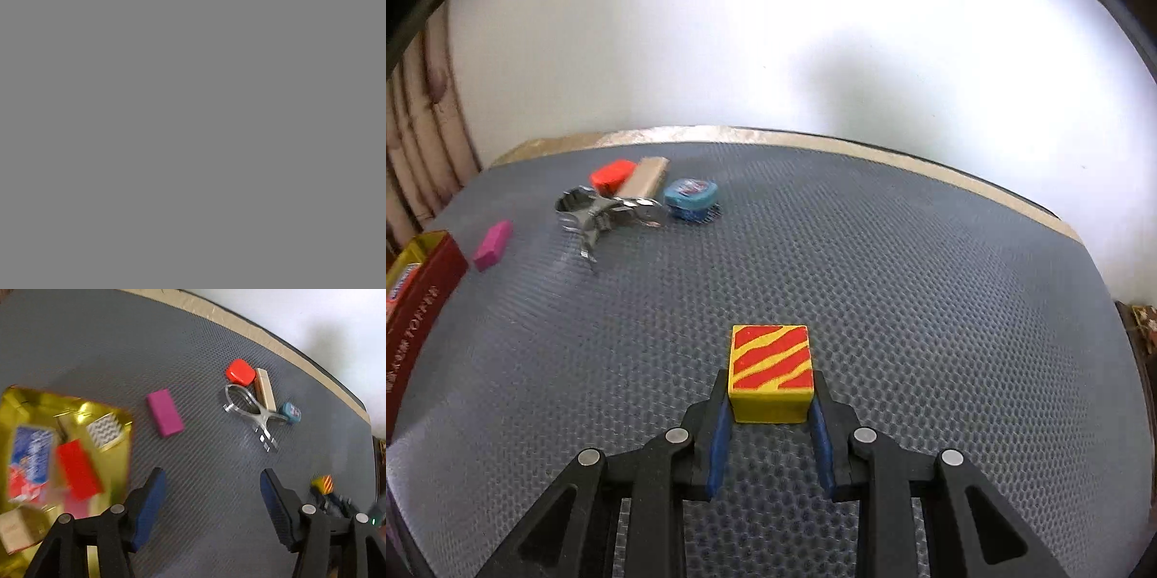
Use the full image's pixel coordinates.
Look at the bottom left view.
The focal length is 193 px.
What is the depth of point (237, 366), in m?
0.302
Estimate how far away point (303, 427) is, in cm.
34.7
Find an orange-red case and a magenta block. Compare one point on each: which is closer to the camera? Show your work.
Orange-red case: at (239, 372), depth ≈ 29.8 cm
Magenta block: at (164, 411), depth ≈ 23.1 cm
Depths: 23.1 < 29.8
Closer to the camera: magenta block
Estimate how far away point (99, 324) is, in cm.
23.9
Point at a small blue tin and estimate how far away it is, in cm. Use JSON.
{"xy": [291, 413], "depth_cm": 31.3}
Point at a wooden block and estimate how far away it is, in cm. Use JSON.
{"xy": [265, 390], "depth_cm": 30.5}
